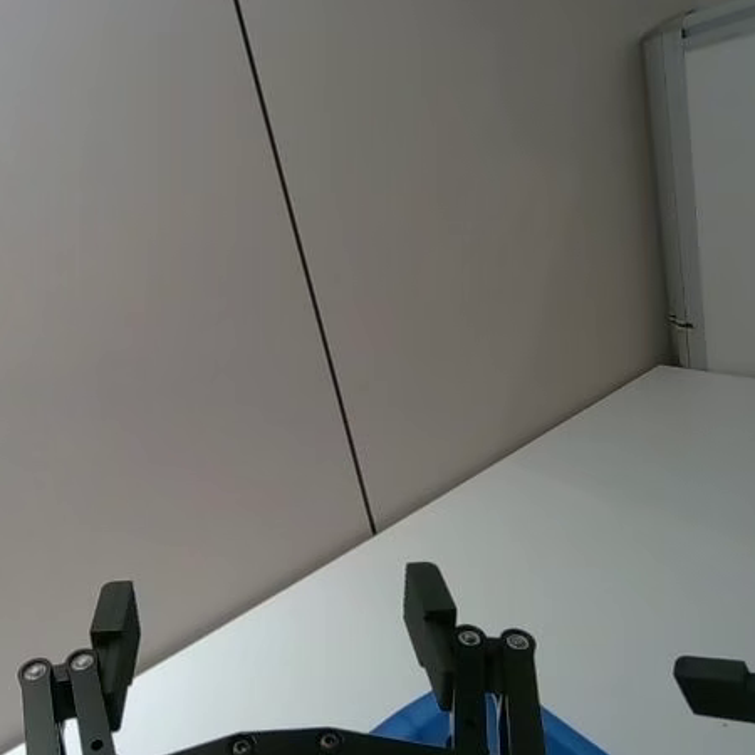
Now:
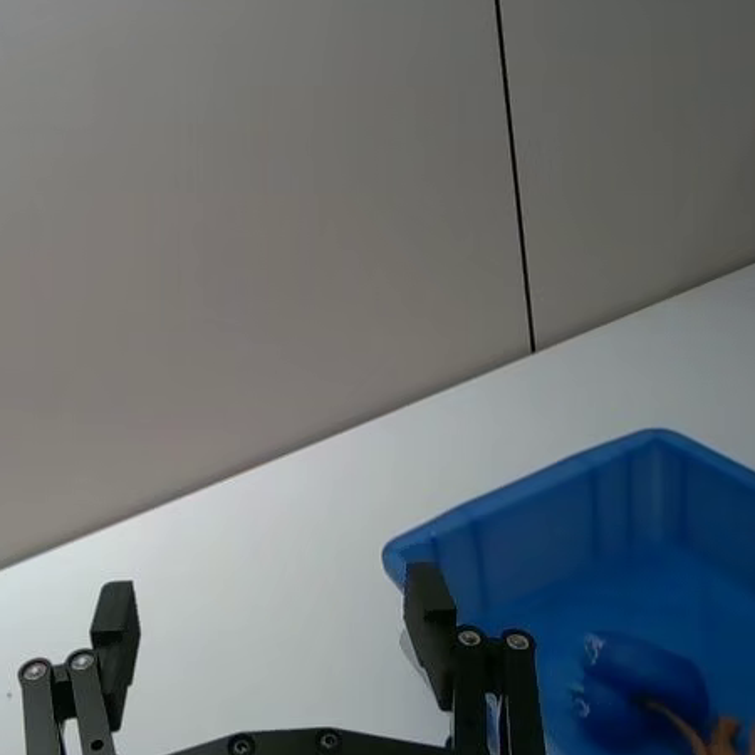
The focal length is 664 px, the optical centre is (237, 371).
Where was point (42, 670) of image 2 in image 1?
on the gripper
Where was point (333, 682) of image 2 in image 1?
out of view
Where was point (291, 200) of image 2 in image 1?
[102, 420]
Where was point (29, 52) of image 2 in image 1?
out of view
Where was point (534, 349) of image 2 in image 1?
[375, 531]
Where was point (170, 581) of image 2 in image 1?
out of view
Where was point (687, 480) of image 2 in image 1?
hidden
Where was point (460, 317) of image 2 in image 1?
[296, 512]
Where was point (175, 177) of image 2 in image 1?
out of view
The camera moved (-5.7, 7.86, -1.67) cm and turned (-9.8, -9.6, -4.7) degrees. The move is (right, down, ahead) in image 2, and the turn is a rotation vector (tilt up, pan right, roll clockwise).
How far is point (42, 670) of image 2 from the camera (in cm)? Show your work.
Match in image 1: it moves with the camera, so can't triangulate
Depth by eye ≈ 15.0 cm
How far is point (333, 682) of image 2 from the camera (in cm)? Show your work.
Match in image 1: out of view, so can't triangulate
Depth by eye ≈ 35.7 cm
